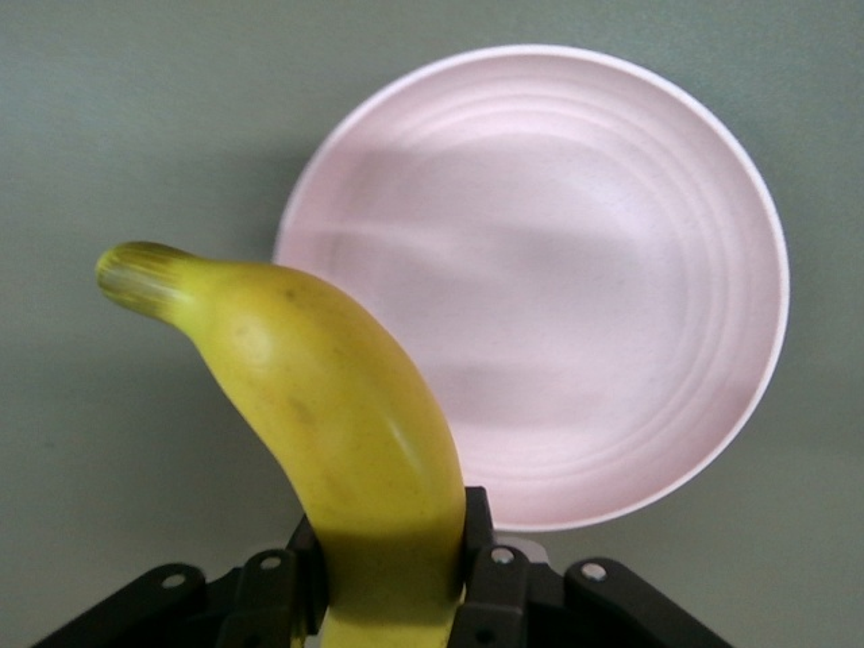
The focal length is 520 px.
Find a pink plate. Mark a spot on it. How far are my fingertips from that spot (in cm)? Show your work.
Where the fingertips would meet: at (400, 516), depth ~ 16.4 cm
Pink plate: at (550, 222), depth ~ 20.8 cm
Ahead = object depth - fingertip depth = 20.8 - 16.4 = 4.4 cm
Right of the fingertips ~ 5.7 cm
Down from the fingertips ~ -10.1 cm
Straight-line distance = sqrt(ahead**2 + right**2 + down**2) = sqrt(4.4**2 + 5.7**2 + (-10.1)**2) = 12.4 cm
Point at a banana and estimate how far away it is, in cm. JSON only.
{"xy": [321, 384], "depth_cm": 11.3}
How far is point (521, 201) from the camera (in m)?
0.21
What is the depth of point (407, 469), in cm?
11.6
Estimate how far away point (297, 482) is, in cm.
12.2
